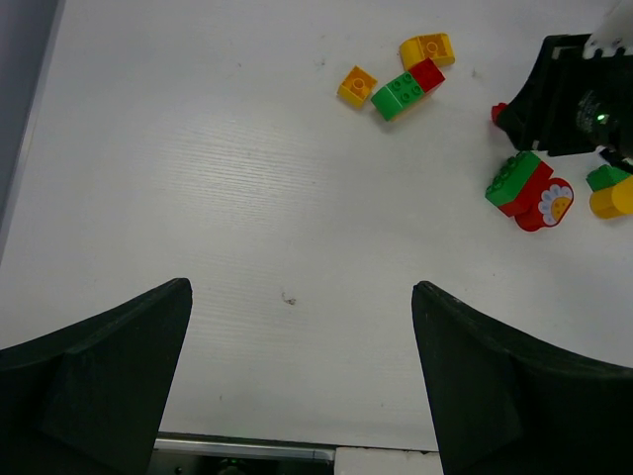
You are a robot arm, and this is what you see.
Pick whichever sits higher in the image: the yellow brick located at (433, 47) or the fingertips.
the yellow brick located at (433, 47)
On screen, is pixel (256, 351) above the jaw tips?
no
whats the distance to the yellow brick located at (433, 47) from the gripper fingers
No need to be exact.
41 cm
